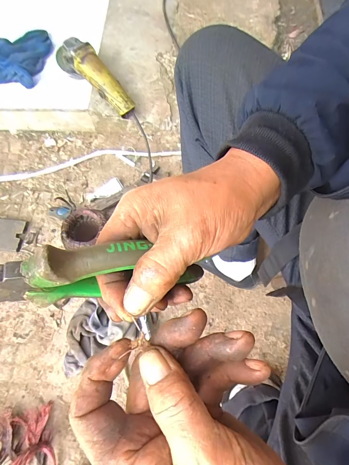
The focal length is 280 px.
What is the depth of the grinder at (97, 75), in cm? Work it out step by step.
Endpoints: (59, 48), (134, 108)
Physical size ≈ 27.6 cm
Size in pixels = √((134 - 59)² + (108 - 48)²) = 96 px
Distance from the camera = focal length × physical size / size in pixels = 280 × 27.6 / 96 = 80.5 cm
